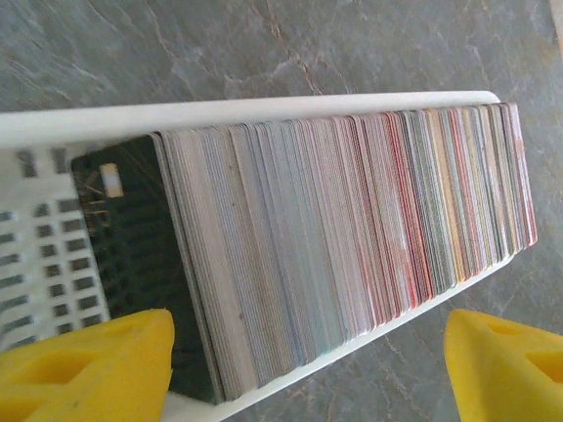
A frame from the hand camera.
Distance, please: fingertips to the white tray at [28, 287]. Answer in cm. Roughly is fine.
11
